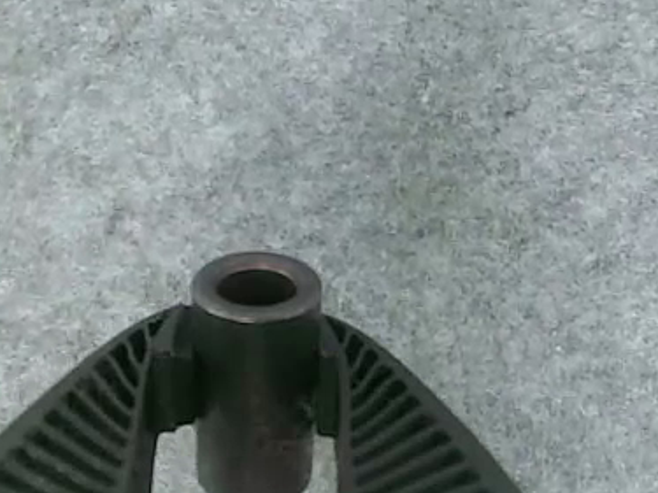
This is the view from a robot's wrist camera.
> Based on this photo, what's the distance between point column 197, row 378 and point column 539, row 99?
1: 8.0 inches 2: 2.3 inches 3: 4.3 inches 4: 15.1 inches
1
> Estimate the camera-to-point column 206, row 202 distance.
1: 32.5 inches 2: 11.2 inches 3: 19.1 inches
2
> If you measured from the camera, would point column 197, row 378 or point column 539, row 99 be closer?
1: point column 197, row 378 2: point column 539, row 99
1
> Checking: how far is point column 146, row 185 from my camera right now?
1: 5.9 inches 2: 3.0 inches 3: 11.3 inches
3
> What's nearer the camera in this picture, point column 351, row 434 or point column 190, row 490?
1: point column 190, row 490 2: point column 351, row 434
2
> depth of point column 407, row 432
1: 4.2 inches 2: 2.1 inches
1
